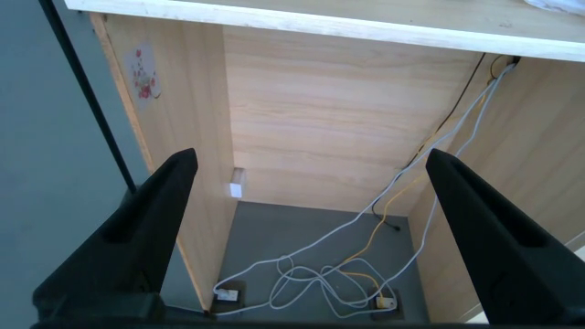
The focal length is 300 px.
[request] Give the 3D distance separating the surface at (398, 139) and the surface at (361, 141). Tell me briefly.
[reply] Measured in 3D, the distance from the surface at (398, 139) to the surface at (361, 141) is 12.2 centimeters.
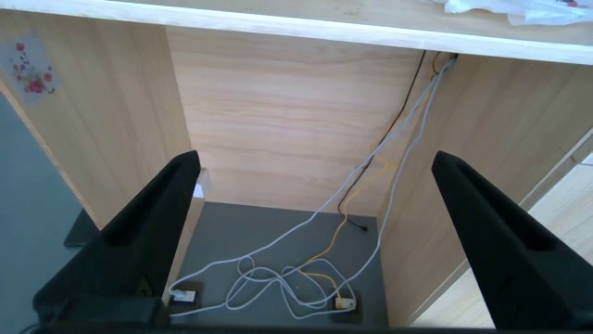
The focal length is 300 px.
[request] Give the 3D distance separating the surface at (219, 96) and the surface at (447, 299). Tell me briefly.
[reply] Measured in 3D, the distance from the surface at (219, 96) to the surface at (447, 299) is 84.5 centimeters.
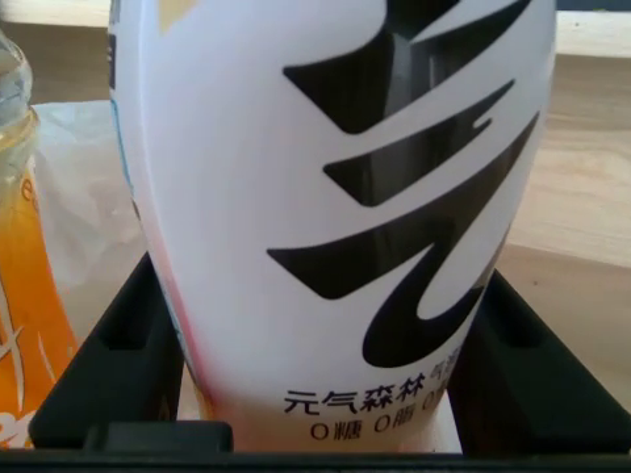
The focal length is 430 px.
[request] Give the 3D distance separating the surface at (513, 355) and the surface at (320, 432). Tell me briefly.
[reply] Measured in 3D, the distance from the surface at (513, 355) to the surface at (320, 432) is 3.8 centimeters.
